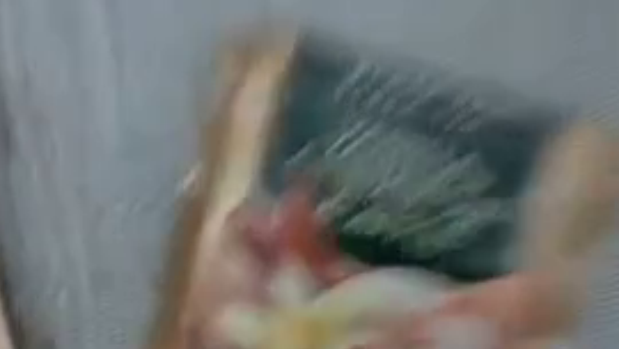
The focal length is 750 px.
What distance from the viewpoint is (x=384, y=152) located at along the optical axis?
12.1 centimetres

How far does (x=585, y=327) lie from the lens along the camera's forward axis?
0.119 m

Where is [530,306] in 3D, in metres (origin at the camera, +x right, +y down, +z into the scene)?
(0.037, 0.022, 0.120)

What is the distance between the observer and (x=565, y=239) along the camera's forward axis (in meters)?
0.118

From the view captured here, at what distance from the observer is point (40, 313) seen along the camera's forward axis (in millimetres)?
135

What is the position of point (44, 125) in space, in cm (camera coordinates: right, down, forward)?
(-4.6, -0.8, 13.1)

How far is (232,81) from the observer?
4.90 inches

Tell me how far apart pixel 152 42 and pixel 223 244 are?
36mm

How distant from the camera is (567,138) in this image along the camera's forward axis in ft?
0.382

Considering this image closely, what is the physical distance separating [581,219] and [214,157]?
0.061 metres

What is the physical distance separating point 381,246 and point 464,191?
0.016 meters

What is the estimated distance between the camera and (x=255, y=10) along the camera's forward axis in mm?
122

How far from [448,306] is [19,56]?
8.5 centimetres

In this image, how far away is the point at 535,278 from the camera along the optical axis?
0.392 ft

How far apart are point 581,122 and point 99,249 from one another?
84 millimetres

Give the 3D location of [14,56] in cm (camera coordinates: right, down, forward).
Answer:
(-5.0, -2.0, 13.1)

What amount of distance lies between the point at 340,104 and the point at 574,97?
1.45 inches

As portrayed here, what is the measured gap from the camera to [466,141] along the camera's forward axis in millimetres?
119
